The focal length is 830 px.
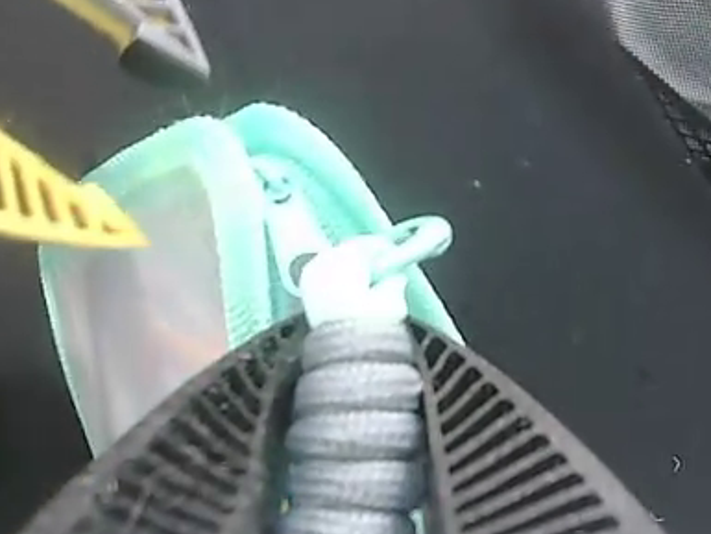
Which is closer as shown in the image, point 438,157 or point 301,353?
point 301,353

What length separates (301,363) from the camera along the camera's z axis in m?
0.123

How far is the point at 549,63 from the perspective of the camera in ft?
1.723

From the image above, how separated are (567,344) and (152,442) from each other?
360mm

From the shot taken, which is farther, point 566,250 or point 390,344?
point 566,250

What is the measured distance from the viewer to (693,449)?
439mm

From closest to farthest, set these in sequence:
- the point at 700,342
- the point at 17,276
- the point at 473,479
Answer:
the point at 473,479 < the point at 17,276 < the point at 700,342

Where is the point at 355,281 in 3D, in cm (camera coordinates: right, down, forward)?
(0.0, 0.2, 12.7)

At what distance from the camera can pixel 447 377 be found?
118 mm

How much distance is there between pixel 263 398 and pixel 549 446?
1.50 inches

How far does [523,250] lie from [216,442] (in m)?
0.363

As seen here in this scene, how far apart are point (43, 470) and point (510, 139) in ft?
0.983

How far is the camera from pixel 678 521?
417 millimetres

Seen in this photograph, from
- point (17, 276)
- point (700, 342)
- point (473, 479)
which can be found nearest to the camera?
point (473, 479)

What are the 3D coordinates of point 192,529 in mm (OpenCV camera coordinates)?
(-17, 27, 91)

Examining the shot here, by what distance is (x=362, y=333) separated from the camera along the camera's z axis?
120 millimetres

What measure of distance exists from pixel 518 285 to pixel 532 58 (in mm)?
169

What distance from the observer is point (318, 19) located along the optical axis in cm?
46.2

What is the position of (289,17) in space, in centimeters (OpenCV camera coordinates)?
(-3.6, -13.6, 45.4)

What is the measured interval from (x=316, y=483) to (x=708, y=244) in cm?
46.6

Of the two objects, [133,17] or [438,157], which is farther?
[438,157]

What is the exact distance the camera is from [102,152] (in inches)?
14.83

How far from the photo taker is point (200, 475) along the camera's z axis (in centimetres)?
9.9
